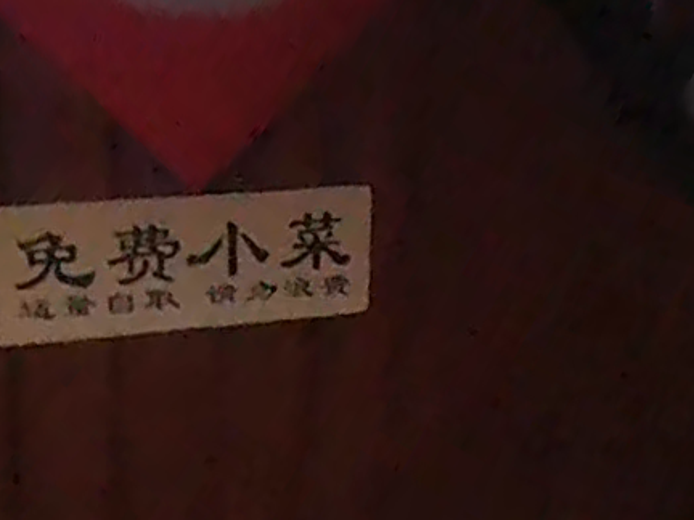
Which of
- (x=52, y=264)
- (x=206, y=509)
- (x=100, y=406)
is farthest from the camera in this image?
(x=206, y=509)

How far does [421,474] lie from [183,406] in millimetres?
252

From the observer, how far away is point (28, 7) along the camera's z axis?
0.496m

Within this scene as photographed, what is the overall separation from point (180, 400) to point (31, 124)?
8.79 inches

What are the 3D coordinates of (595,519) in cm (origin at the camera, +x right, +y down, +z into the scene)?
(21.0, 22.0, 78.3)

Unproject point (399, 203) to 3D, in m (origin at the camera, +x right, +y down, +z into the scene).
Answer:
(0.037, -0.040, 0.651)

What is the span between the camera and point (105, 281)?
1.861 ft

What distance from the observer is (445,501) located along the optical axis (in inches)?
32.33

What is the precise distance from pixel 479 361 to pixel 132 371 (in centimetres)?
27.6

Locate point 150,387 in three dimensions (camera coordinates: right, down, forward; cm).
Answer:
(-13.3, 8.6, 62.6)

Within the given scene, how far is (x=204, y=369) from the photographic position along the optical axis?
0.643 metres

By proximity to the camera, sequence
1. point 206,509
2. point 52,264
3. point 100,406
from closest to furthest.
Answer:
point 52,264
point 100,406
point 206,509

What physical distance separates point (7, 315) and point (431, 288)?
305mm

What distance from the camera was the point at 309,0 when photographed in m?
0.565

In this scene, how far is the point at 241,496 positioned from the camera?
750mm

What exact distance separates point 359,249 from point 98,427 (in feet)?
0.711

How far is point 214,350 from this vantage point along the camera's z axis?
64.0 cm

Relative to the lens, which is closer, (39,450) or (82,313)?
(82,313)

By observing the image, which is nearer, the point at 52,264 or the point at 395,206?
the point at 52,264

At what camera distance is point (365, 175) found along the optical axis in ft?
2.117

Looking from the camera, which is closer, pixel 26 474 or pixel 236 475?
pixel 26 474

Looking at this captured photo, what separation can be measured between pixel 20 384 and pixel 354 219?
0.792 feet

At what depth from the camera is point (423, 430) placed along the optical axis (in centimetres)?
79.0
